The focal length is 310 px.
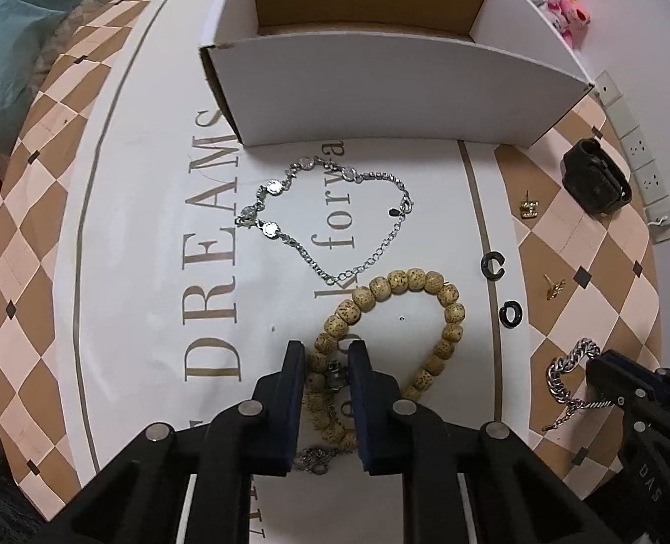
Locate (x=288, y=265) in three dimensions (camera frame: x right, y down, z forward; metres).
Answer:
(-0.021, -0.003, 0.138)

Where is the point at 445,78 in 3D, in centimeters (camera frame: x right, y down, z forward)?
(4.8, -8.2, 10.5)

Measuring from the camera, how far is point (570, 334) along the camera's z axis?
0.14 m

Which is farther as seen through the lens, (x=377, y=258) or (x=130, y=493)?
(x=377, y=258)

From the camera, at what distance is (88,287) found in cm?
12.9

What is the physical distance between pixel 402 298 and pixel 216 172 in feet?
0.37

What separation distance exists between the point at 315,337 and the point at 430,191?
9.3 centimetres

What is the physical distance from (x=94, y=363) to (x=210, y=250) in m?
0.09

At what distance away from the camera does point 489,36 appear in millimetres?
154

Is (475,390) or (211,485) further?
(475,390)

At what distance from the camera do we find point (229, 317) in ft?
0.43

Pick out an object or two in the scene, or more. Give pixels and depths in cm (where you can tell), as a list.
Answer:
- wooden bead bracelet (429,286)
- open white cardboard box (372,91): 11.4 cm
- thin silver bracelet (322,220)

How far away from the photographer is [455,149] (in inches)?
6.09

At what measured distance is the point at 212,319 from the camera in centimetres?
13.1

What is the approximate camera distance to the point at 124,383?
0.12 m

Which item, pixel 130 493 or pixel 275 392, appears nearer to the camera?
pixel 130 493

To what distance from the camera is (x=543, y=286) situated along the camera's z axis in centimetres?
14.3

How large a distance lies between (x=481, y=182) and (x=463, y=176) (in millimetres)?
12
